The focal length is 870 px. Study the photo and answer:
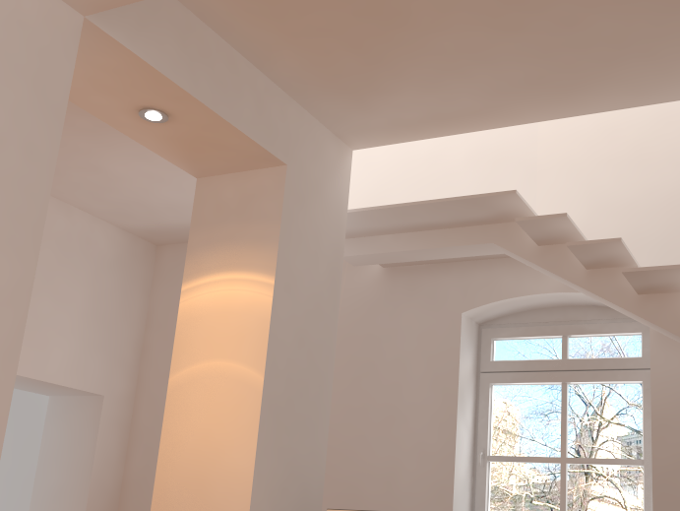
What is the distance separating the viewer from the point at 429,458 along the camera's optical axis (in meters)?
5.97

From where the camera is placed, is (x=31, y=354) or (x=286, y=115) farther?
(x=31, y=354)

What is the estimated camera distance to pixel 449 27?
416cm

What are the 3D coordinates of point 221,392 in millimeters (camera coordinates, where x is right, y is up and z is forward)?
(-622, -723, 4622)

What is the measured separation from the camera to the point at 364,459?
20.4 ft

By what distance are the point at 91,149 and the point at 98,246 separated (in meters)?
1.50

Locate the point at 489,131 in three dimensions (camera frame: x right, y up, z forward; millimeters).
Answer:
(1126, 932, 6546)

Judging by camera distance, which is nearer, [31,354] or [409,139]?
[409,139]

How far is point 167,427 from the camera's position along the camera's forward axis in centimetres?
472

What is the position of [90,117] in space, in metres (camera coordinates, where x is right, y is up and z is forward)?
(-1.53, 0.84, 5.46)

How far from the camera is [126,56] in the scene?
3905mm

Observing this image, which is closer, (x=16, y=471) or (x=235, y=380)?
(x=235, y=380)

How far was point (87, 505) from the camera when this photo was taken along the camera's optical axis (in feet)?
22.6

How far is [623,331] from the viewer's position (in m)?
5.91

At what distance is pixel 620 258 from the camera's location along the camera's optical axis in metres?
4.89

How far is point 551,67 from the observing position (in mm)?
4413

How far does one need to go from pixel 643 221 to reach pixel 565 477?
5.91 ft

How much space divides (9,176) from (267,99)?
5.95 ft

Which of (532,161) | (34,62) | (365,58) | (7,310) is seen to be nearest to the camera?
(7,310)

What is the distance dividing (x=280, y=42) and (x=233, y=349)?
5.27ft

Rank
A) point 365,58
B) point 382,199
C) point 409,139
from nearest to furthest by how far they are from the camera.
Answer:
point 365,58, point 409,139, point 382,199

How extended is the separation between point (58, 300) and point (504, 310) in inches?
134

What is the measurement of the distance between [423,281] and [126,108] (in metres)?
2.79
